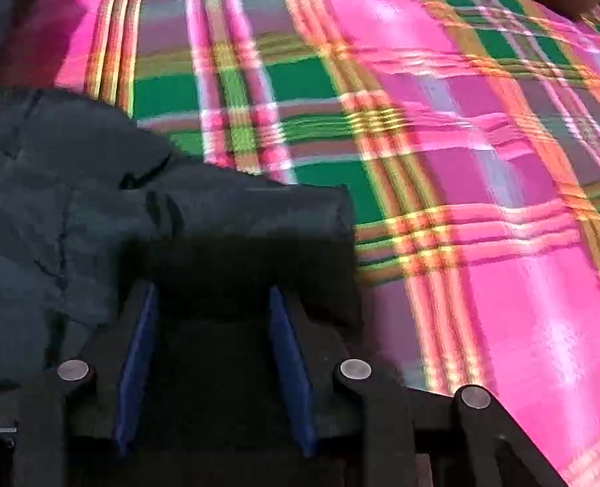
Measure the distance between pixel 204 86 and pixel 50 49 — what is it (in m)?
0.112

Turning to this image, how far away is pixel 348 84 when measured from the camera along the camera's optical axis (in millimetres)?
215

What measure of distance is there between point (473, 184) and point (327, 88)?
93 millimetres

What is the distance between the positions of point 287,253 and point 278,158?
7.6cm

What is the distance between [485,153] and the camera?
20.7cm

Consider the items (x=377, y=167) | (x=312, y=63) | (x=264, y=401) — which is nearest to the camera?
(x=264, y=401)

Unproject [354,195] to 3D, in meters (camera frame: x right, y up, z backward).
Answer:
(0.025, 0.021, -0.179)

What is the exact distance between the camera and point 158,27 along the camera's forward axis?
0.227 m

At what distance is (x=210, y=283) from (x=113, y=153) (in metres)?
0.072

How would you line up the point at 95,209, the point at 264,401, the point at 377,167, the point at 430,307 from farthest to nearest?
the point at 377,167 > the point at 430,307 > the point at 95,209 > the point at 264,401

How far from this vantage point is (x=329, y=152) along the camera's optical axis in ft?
0.620

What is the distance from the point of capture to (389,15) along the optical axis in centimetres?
27.1

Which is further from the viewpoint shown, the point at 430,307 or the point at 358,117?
the point at 358,117

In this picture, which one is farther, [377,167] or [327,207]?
[377,167]

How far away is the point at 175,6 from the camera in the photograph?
0.240 metres

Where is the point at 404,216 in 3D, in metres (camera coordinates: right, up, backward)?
(0.046, 0.011, -0.176)

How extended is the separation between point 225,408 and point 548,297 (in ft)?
0.507

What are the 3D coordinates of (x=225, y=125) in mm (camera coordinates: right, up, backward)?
(-36, 58, -192)

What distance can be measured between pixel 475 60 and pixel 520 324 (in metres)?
0.197

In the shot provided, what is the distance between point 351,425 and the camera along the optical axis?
7.2cm

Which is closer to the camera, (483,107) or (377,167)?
(377,167)

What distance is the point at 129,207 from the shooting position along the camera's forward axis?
0.433ft

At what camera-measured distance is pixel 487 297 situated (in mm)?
164
